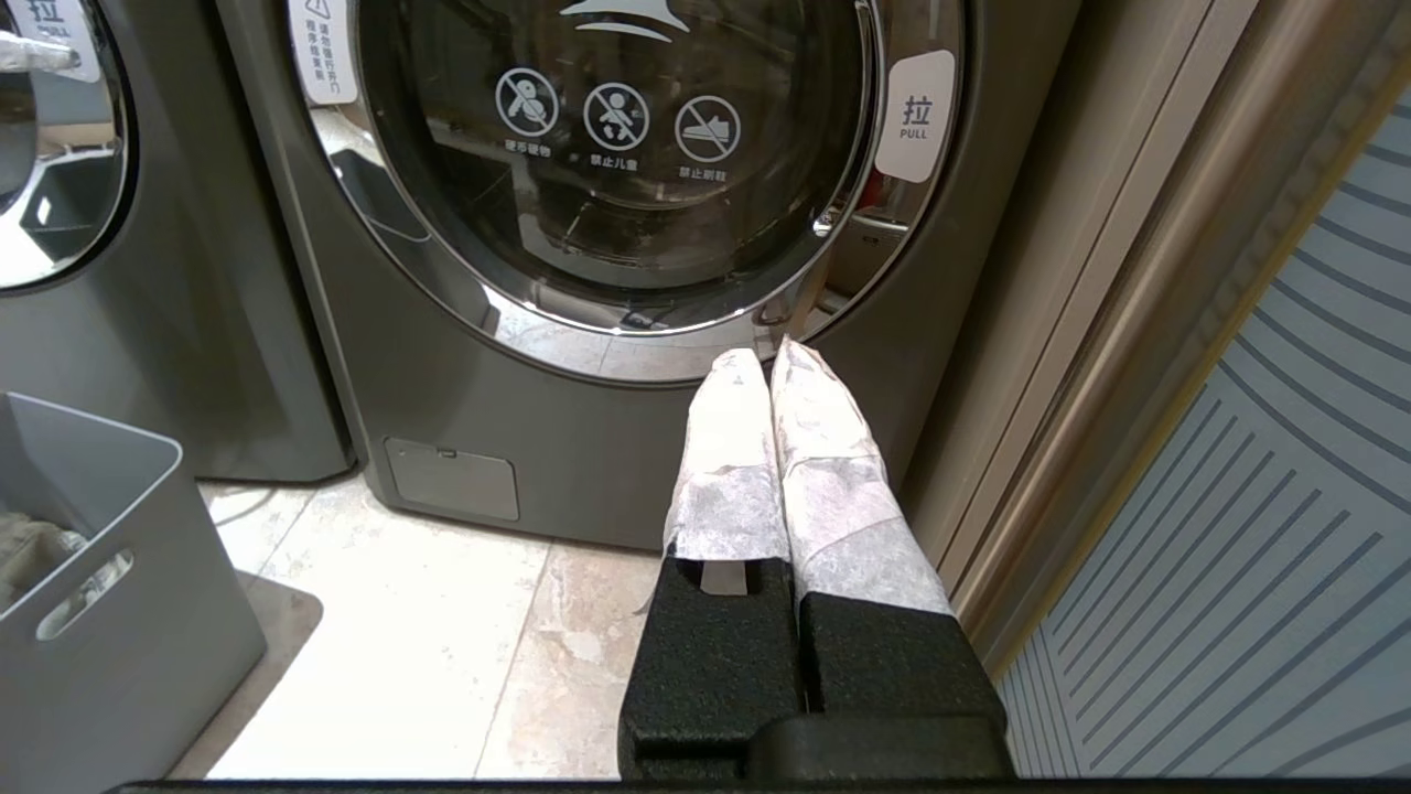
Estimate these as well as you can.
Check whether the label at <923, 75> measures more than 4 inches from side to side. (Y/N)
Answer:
N
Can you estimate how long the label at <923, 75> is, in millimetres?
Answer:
95 millimetres end to end.
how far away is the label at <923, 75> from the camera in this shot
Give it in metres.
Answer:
I'd estimate 0.549 metres.
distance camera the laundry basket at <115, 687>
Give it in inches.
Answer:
About 23.0 inches from the camera.
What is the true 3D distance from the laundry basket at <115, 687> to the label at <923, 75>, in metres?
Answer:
I'd say 0.823 metres.
